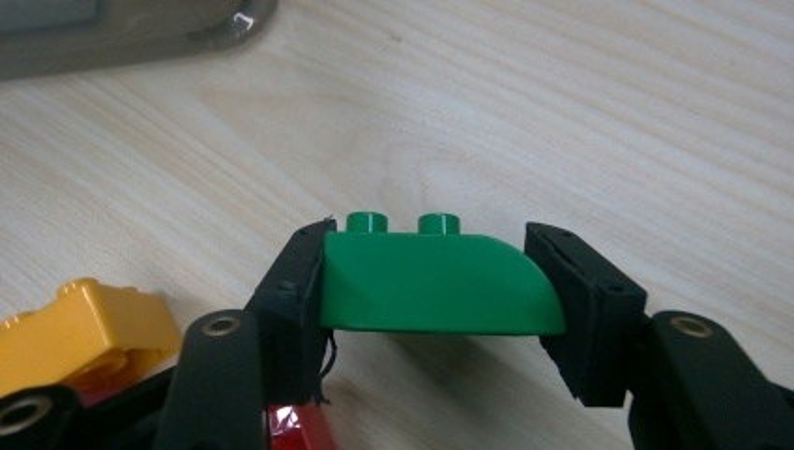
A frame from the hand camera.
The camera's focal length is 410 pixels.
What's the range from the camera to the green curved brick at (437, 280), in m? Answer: 0.079 m
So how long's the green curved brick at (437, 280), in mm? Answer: 44 mm
